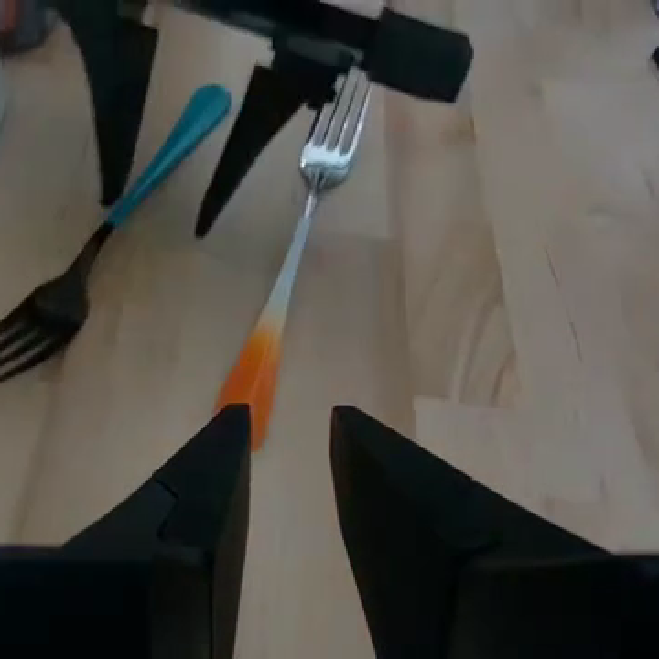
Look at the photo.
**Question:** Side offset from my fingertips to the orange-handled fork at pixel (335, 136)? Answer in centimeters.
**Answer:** right by 3.6

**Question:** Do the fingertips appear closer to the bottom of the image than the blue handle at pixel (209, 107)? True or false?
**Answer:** True

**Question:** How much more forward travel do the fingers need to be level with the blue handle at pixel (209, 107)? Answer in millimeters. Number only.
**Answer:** 227

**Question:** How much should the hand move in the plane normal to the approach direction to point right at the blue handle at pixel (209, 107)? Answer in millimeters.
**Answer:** left by 29, then up by 62

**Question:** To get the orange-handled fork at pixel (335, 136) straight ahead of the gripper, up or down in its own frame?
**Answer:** up

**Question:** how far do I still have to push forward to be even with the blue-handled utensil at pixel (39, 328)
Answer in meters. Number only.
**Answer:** 0.118

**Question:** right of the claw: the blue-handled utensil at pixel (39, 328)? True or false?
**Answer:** False

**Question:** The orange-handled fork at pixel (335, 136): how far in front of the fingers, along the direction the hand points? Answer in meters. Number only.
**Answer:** 0.223

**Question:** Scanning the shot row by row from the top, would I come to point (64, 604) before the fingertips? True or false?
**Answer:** False

